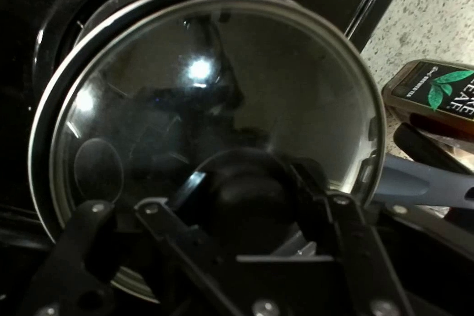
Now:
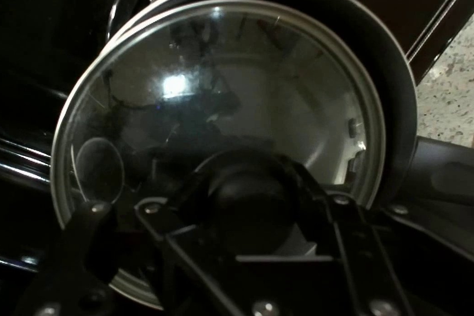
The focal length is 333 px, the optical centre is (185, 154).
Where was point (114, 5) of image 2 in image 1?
[41, 30]
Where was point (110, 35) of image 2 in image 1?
[36, 61]
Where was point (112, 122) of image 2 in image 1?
moved
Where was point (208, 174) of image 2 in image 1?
moved
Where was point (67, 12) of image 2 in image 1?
out of view
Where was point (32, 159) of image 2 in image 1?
out of view
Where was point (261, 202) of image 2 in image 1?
moved
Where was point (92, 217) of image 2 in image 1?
on the gripper
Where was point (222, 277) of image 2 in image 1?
on the gripper
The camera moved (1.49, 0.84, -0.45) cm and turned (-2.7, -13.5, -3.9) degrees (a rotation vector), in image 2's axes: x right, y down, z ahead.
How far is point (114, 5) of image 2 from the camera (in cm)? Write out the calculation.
In image 1: (41, 30)
Lens distortion: small
Without the rotation = (41, 30) rotated by (2.7, 13.5, 3.9) degrees = (134, 14)
Shift in x = 134 - 114 = 20 px
Pixels from centre = 134 - 185 = -51 px
Depth = (focal length * move right - pixels from centre * move ahead) / shift = (333 * 1.49 - (-51) * (-0.45)) / 20 = (496.17 - 22.95) / 20 = 473.22 / 20 = 23.7 cm
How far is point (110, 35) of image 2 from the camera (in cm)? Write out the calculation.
In image 1: (36, 61)
Lens distortion: small
Without the rotation = (36, 61) rotated by (2.7, 13.5, 3.9) degrees = (128, 44)
Shift in x = 128 - 110 = 18 px
Pixels from centre = 128 - 185 = -57 px
Depth = (focal length * move right - pixels from centre * move ahead) / shift = (333 * 1.49 - (-57) * (-0.45)) / 18 = (496.17 - 25.65) / 18 = 470.52 / 18 = 26.1 cm
